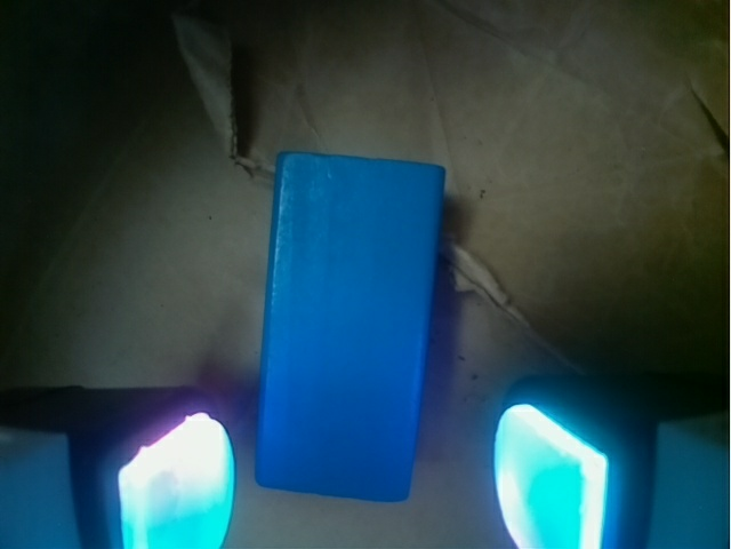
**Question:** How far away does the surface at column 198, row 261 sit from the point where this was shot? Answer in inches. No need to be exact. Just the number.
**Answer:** 4

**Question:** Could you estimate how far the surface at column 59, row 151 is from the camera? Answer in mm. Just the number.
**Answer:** 96

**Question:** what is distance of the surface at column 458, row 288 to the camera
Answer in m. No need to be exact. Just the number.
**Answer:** 0.08

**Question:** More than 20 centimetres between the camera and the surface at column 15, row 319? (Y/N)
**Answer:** N

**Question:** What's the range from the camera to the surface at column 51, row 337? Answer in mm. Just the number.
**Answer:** 98

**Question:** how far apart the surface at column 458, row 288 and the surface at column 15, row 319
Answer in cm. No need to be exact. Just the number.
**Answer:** 12

